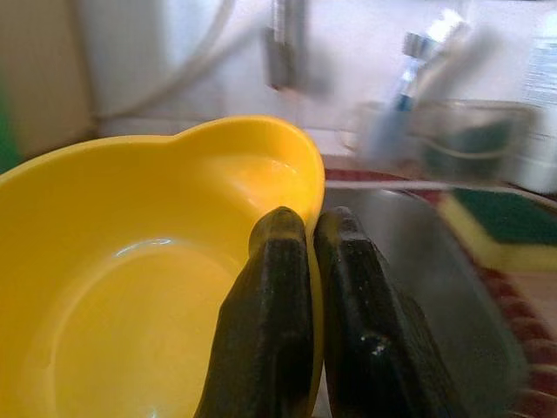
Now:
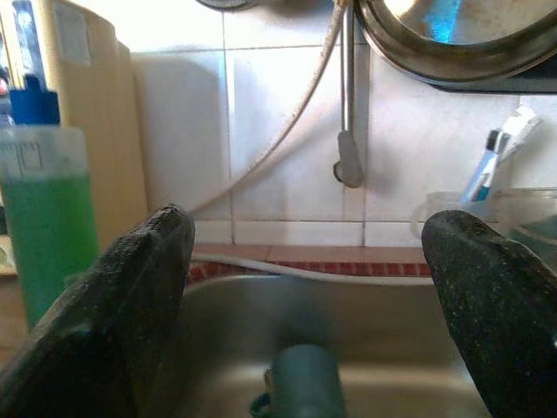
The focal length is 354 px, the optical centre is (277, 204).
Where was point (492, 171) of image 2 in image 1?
[415, 80]
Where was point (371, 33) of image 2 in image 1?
out of view
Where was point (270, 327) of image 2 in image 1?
hidden
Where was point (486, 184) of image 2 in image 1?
[410, 94]
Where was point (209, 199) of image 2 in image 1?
[149, 97]
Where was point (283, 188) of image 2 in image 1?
[221, 89]
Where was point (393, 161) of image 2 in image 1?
[330, 65]
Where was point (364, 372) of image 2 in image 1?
hidden
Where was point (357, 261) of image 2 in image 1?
hidden
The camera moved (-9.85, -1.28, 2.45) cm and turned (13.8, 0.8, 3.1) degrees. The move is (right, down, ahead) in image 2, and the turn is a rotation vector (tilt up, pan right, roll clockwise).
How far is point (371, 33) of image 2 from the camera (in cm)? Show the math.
In image 1: out of view, so can't triangulate
Depth ≈ 42.5 cm
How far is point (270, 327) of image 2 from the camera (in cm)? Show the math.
In image 1: hidden, so can't triangulate
Depth ≈ 43.3 cm
